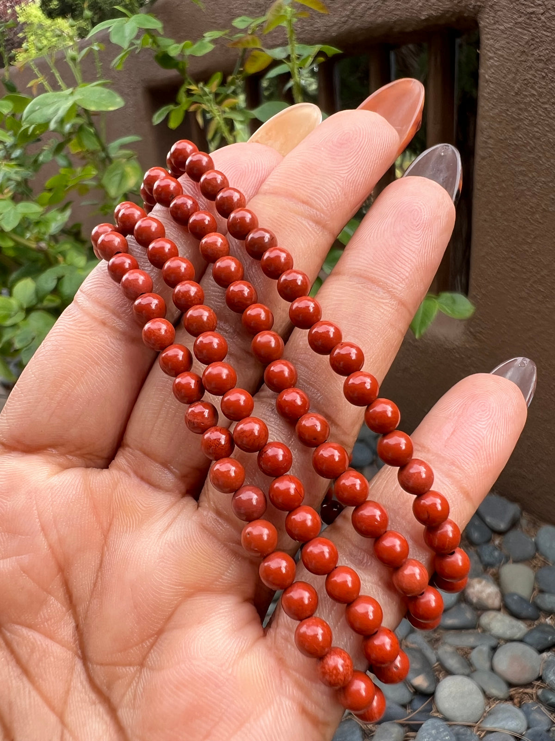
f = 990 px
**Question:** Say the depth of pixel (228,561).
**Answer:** 15.2 cm

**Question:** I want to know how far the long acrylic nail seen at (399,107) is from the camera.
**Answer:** 17.2 cm

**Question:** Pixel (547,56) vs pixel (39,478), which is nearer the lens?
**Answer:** pixel (39,478)

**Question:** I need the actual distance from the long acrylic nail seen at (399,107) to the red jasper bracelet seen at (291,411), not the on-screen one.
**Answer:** 5.9 cm

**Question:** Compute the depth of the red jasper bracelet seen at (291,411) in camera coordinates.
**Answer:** 15.2 cm

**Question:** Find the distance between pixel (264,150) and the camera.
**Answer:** 17.4 cm

